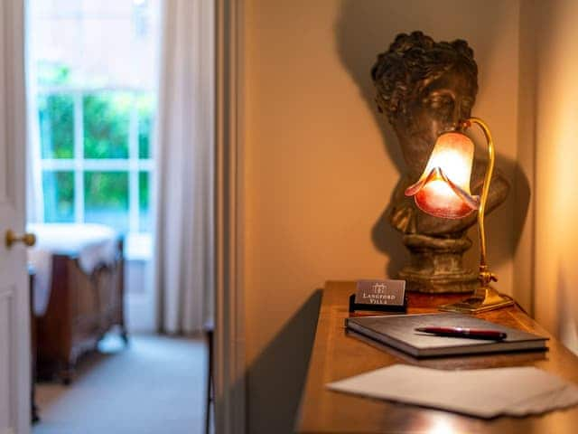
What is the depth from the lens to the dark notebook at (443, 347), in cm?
131.1
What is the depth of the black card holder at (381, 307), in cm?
163.6
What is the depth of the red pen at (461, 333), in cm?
129.9
